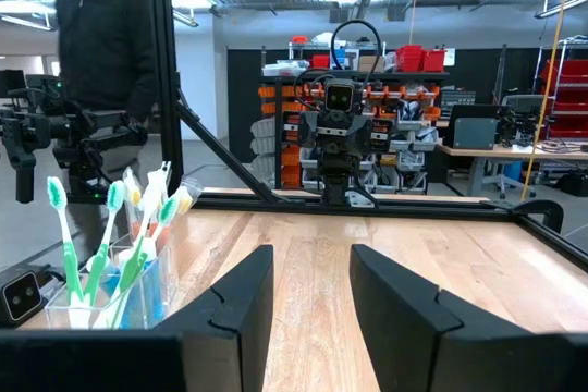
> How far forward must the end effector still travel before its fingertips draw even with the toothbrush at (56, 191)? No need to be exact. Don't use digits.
twenty-two centimetres
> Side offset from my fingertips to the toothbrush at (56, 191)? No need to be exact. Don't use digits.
twenty-two centimetres to the left
